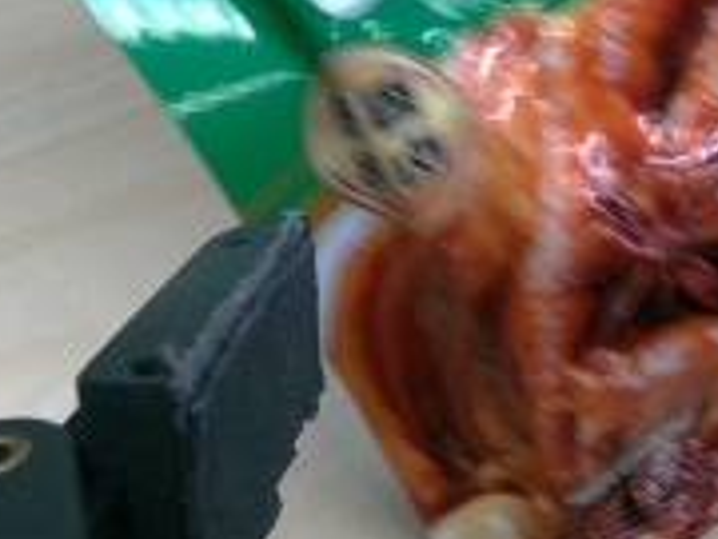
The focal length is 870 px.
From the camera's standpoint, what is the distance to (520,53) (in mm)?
125

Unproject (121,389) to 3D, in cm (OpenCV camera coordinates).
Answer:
(-1.7, 0.9, 7.1)

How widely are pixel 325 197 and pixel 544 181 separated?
3.2cm

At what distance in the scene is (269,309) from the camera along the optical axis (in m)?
0.085

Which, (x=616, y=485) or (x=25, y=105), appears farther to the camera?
(x=25, y=105)

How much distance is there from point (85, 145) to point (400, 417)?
0.117 metres

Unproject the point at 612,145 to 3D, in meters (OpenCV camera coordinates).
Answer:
(0.039, -0.019, 0.127)

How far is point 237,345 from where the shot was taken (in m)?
0.078

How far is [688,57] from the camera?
12.9 centimetres

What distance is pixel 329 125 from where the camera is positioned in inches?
4.88

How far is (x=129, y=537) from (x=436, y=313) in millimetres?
66

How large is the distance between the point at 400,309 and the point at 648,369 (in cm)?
4.0

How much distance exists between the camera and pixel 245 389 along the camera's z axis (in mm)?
81

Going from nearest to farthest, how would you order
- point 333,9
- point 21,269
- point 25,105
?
1. point 333,9
2. point 21,269
3. point 25,105

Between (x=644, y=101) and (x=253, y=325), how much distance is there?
0.078 meters

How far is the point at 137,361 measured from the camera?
7.3 centimetres

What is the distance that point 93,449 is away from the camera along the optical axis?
7.3cm

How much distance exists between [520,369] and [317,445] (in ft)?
0.171

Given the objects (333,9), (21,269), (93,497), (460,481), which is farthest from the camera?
(21,269)

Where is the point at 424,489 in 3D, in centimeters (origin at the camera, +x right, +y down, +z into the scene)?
(1.1, 3.5, 14.2)

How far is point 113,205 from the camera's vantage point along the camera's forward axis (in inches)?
8.06

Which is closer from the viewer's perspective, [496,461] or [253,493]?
[253,493]

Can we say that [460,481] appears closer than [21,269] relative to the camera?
Yes
